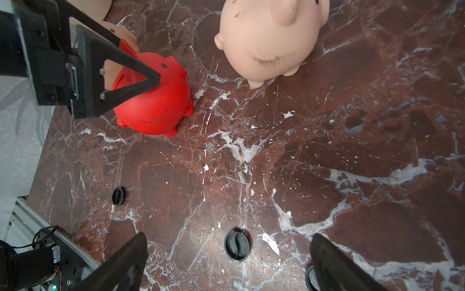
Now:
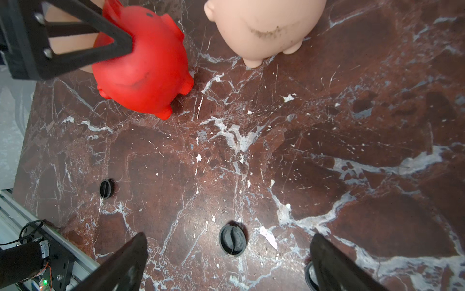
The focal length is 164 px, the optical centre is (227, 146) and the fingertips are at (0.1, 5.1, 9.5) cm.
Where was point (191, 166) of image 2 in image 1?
[199, 175]
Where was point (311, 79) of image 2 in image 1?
[308, 98]
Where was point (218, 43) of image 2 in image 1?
[225, 66]
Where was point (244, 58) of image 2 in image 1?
[248, 79]
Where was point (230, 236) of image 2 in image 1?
[235, 242]
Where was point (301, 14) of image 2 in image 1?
[297, 45]
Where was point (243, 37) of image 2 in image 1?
[247, 64]
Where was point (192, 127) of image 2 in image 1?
[200, 139]
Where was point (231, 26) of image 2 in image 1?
[237, 55]
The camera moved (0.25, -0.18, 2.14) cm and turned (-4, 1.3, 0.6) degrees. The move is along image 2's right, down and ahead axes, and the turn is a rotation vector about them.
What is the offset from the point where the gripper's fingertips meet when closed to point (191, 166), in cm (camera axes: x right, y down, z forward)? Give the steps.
In image 1: (199, 175)
Lens distortion: small
Corrected for the turn = (199, 175) rotated by (4, -1.3, -0.6) degrees = (196, 164)
Disparity in x = 196 - 191 = 5 px, too small to triangulate
Depth by eye ≈ 24.6 cm
Right of the camera ≈ -5.4 cm
Down from the camera ≈ 2.8 cm
From the fingertips = (right, down, depth) - fingertips = (-5.4, 2.8, 24.6) - (0.1, 5.1, 9.5) = (-5.5, -2.3, 15.1) cm
Between the fingers? no
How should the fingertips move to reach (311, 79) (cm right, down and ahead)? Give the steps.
In image 1: (308, 98)
Lens distortion: small
Corrected for the turn = (308, 98) rotated by (4, -1.3, -0.6) degrees = (305, 85)
Disparity in x = 305 - 311 = -6 px, too small to triangulate
Depth by eye ≈ 19.4 cm
Right of the camera ≈ 10.0 cm
Down from the camera ≈ -7.4 cm
From the fingertips = (right, down, depth) - fingertips = (10.0, -7.4, 19.4) - (0.1, 5.1, 9.5) = (9.9, -12.5, 9.9) cm
Between the fingers? no
